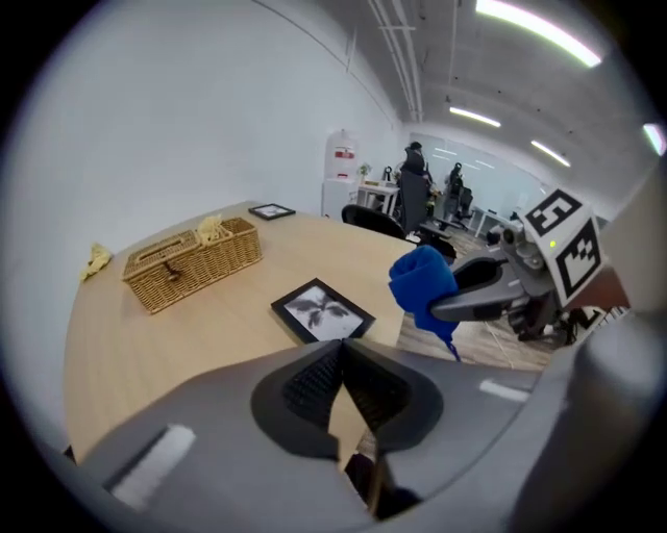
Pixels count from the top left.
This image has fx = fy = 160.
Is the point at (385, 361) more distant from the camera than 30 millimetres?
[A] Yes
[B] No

[A]

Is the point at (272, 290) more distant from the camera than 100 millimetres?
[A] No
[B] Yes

[B]

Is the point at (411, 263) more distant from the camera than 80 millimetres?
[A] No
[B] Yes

[B]

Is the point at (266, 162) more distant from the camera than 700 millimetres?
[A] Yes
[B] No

[A]

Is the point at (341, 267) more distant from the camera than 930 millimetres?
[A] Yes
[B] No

[B]

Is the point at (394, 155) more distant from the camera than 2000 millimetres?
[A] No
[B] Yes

[B]

